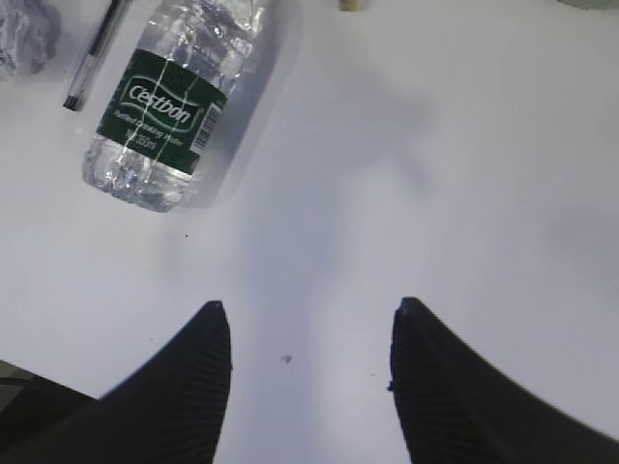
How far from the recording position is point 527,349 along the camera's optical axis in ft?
1.016

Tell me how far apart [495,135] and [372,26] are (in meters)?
0.109

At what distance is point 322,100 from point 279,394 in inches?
7.86

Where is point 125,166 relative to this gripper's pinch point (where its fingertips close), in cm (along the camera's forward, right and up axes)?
(14.7, -10.3, 5.2)

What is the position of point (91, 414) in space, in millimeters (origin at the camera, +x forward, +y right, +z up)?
(72, -33, -30)

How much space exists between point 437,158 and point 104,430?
0.280 meters

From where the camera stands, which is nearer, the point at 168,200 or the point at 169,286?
the point at 168,200

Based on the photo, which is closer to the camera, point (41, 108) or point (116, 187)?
point (116, 187)

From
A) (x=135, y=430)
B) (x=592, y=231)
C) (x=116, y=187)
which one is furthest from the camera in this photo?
(x=592, y=231)

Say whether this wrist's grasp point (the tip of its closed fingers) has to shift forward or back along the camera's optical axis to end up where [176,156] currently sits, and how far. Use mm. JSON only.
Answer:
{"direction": "forward", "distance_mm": 154}

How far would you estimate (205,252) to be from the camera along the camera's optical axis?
321 millimetres

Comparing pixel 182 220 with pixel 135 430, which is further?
pixel 182 220

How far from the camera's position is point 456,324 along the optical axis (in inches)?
12.29

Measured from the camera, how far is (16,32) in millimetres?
287

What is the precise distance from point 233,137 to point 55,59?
13.4cm

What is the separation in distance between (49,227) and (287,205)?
6.44 inches

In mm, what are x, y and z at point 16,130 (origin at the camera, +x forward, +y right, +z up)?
(329, -202, 57)

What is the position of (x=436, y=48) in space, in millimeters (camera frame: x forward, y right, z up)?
(316, 83, 109)

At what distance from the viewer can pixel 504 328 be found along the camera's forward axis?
31.1 cm

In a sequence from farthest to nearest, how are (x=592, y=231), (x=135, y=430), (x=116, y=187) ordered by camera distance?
(x=592, y=231) → (x=116, y=187) → (x=135, y=430)

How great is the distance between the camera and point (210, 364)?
9.9 centimetres

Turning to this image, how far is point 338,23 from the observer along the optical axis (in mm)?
320

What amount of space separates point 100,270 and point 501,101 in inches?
11.45

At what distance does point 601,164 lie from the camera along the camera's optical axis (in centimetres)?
31.0

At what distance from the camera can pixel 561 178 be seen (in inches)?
12.23

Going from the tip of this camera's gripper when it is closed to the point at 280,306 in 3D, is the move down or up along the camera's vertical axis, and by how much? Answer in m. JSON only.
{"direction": "down", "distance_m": 0.037}

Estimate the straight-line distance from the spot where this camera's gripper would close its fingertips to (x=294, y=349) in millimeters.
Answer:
207
